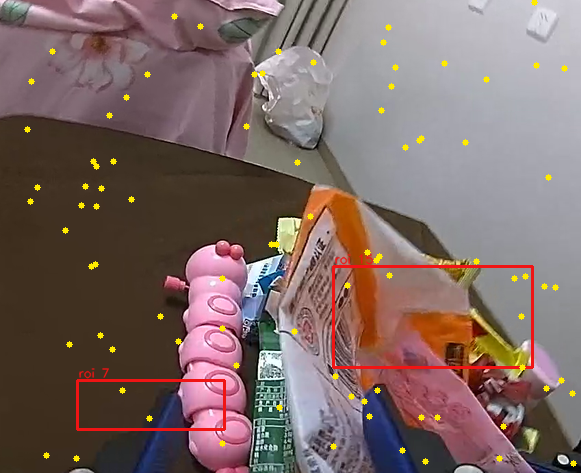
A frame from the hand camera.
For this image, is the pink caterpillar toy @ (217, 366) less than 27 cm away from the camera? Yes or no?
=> yes
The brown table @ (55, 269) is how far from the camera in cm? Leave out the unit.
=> 21.3
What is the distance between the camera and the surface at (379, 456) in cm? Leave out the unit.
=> 8.9
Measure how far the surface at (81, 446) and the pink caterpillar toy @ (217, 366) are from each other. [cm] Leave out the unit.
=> 7.6
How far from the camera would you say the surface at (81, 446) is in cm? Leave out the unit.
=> 14.6
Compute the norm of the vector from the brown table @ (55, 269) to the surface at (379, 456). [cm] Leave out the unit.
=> 20.2
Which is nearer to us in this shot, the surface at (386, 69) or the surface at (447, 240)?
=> surface at (447, 240)
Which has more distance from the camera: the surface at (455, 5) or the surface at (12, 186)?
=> surface at (455, 5)
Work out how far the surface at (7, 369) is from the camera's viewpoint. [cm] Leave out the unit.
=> 15.2
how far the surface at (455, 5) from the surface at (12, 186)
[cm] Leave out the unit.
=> 146.7
